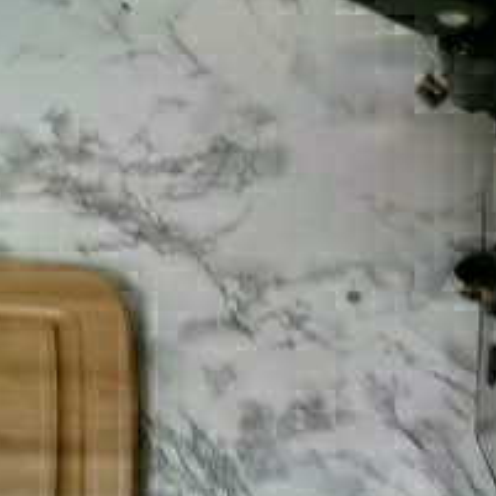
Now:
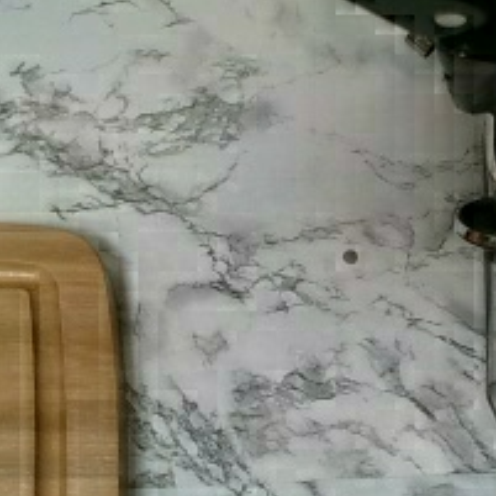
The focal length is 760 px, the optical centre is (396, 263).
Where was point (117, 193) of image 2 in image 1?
[138, 234]
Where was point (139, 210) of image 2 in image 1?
[158, 251]
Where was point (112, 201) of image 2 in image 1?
[133, 241]
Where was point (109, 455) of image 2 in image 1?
[124, 478]
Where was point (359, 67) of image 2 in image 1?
[367, 116]
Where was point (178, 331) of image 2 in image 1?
[191, 365]
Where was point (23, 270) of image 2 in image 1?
[49, 307]
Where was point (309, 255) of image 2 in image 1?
[315, 295]
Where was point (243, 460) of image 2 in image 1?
[245, 484]
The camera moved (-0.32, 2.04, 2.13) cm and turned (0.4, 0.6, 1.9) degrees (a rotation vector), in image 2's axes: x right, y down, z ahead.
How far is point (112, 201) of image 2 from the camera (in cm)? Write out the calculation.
In image 1: (133, 241)
Lens distortion: small
Without the rotation = (133, 241) rotated by (-0.4, -0.6, -1.9) degrees = (124, 255)
Shift in y = 255 - 201 = 54 px
Pixels from centre = 255 - 263 = -8 px
Depth = (focal length * move down - pixels from centre * move ahead) / shift = (760 * 2.04 - (-8) * 2.13) / 54 = (1550.4 - (-17.04)) / 54 = 1567.44 / 54 = 29.0 cm
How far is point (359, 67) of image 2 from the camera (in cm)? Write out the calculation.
In image 1: (367, 116)
Lens distortion: small
Without the rotation = (367, 116) rotated by (-0.4, -0.6, -1.9) degrees = (354, 123)
Shift in y = 123 - 67 = 56 px
Pixels from centre = 123 - 263 = -140 px
Depth = (focal length * move down - pixels from centre * move ahead) / shift = (760 * 2.04 - (-140) * 2.13) / 56 = (1550.4 - (-298.2)) / 56 = 1848.6 / 56 = 33.0 cm
